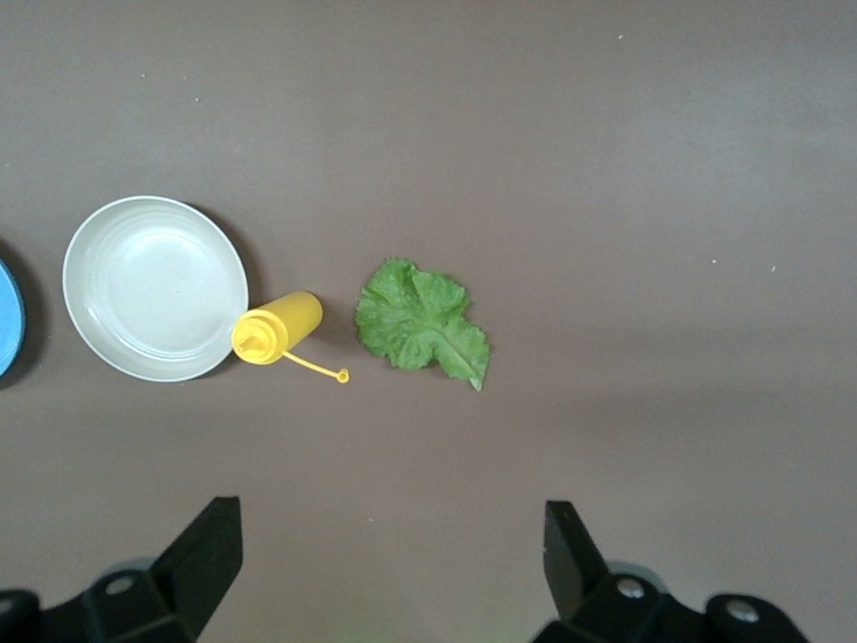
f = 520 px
(1) how far do I still have to push forward to be even with the lettuce leaf
a) 40.0 centimetres
b) 9.9 centimetres
c) 19.9 centimetres
d) 80.6 centimetres
Solution: a) 40.0 centimetres
